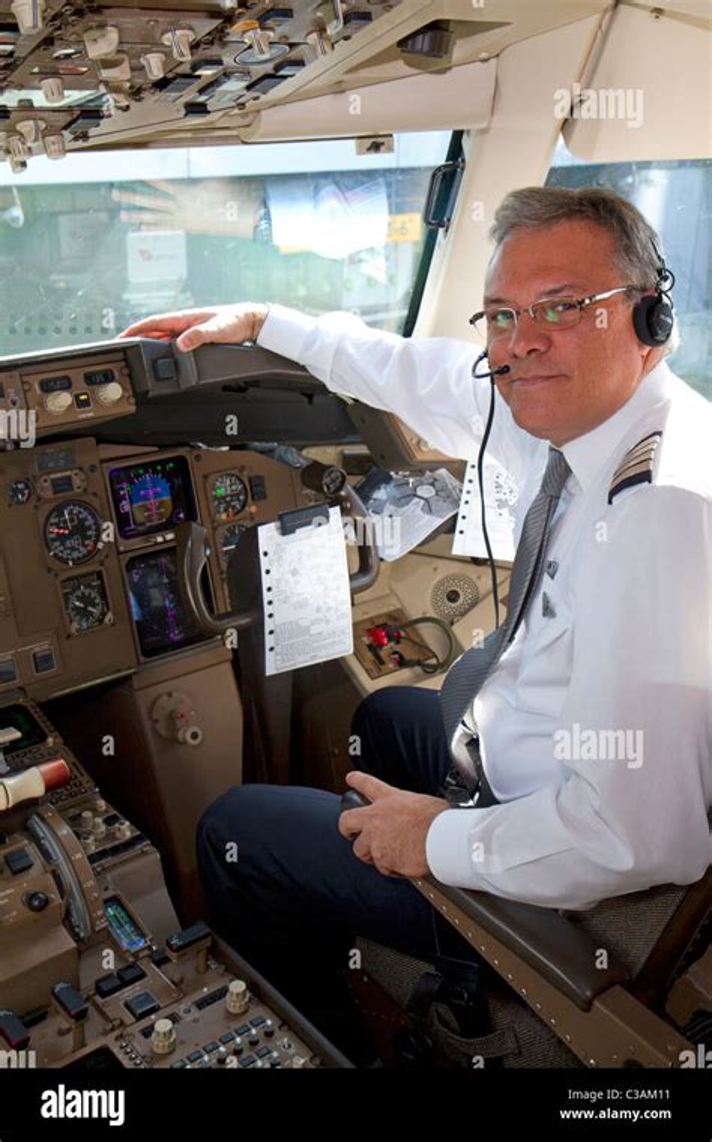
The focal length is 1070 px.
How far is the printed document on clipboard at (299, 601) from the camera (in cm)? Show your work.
Opposite edges: (301, 509), (309, 666)
True span ~ 35.6 cm
Span in the image = sqrt((309 - 301)**2 + (666 - 509)**2) = 157 px
Distance = focal length * true span / span in the image = 1070 * 35.6 / 157 = 242.6 cm
